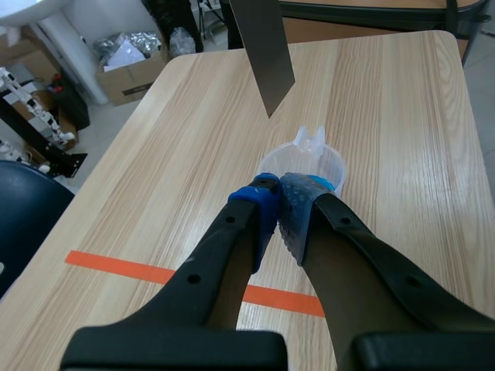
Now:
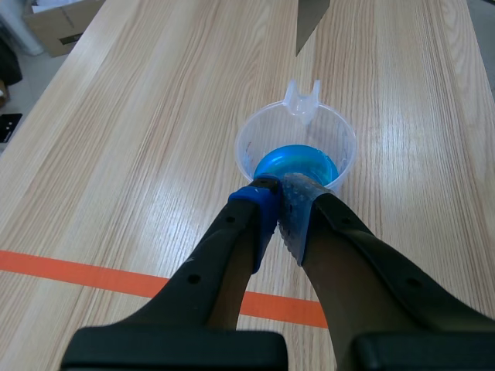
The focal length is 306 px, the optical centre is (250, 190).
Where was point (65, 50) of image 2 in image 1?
[126, 100]
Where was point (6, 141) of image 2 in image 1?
[73, 176]
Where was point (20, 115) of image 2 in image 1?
[86, 155]
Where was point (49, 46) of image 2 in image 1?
[113, 97]
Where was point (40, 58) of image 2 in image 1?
[105, 107]
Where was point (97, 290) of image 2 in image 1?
[150, 283]
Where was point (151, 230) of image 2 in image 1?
[193, 240]
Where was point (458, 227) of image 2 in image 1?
[440, 242]
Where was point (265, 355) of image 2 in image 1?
on the gripper
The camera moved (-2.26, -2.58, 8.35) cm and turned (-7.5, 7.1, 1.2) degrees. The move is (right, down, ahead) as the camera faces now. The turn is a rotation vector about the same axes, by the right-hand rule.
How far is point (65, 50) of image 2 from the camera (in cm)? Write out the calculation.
Same point in image 1: (126, 100)
Lens distortion: small
Corrected for the turn = (126, 100) rotated by (7.5, -7.1, -1.2) degrees = (69, 50)
Disparity in x = 69 - 65 = 4 px, too small to triangulate
Estimated depth ≈ 187.1 cm
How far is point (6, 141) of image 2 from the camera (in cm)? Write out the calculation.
Same point in image 1: (73, 176)
Lens distortion: small
Corrected for the turn = (73, 176) rotated by (7.5, -7.1, -1.2) degrees = (14, 137)
Disparity in x = 14 - 6 = 8 px, too small to triangulate
Estimated depth ≈ 145.8 cm
